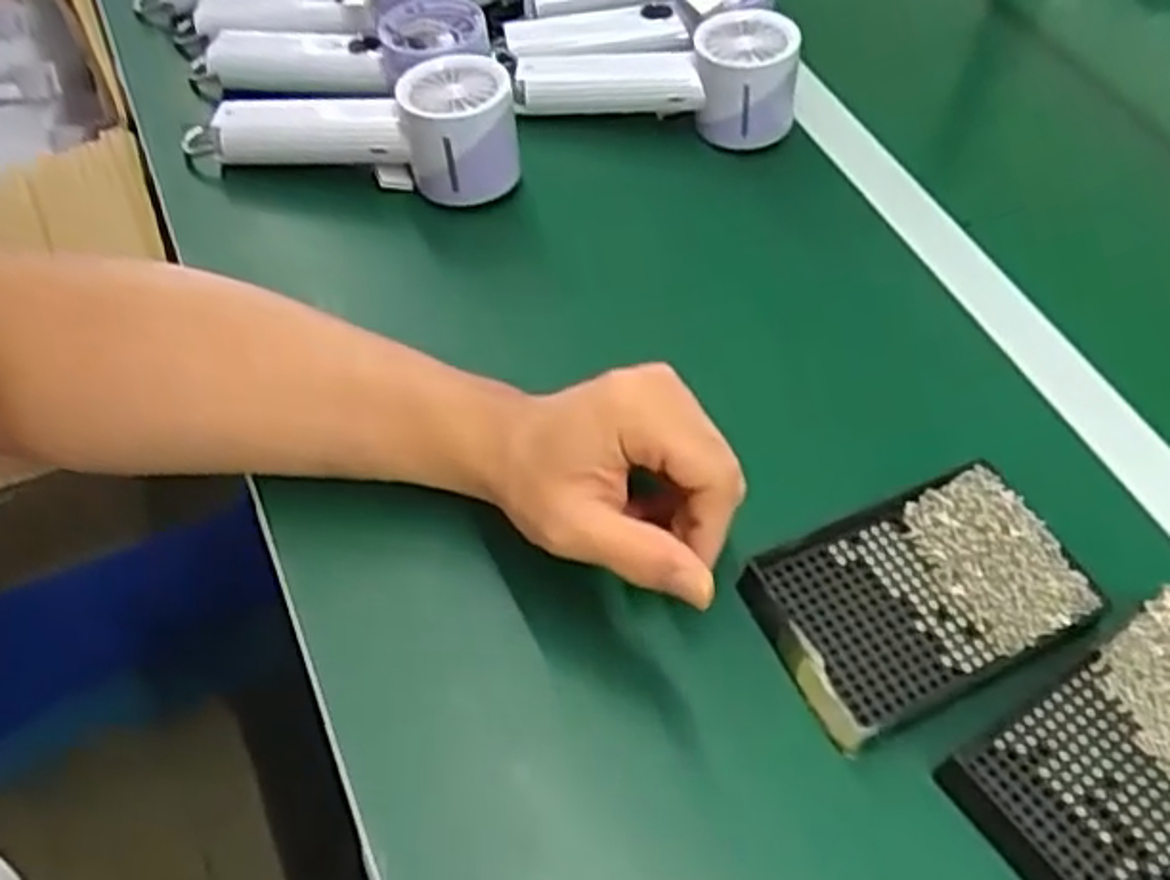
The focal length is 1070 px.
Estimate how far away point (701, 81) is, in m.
0.637
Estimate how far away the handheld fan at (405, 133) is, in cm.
61.8
